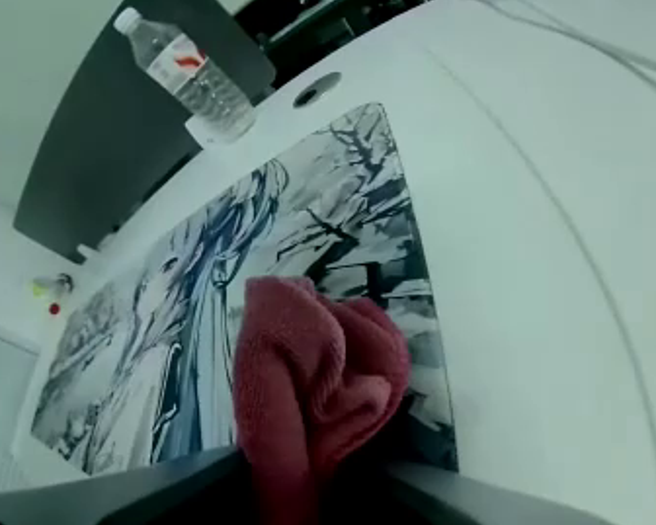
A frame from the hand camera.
> Can you tell how far pixel (483, 92) is from the camera (cm)? Write numbers in words.
Seventeen centimetres.
> Can you tell how far the cloth at pixel (301, 375) is from the camera (cm)? Write numbers in words.
Nine centimetres.
> Can you tell how far pixel (444, 207) is from the camera (cm)? Write numbers in words.
Fourteen centimetres.
> Can you tell how far pixel (190, 174) is from the camera (cm)? Write numbers in words.
Forty-six centimetres.
> Can you tell how far pixel (129, 436) is from the camera (cm)? Write numbers in words.
Eighteen centimetres.
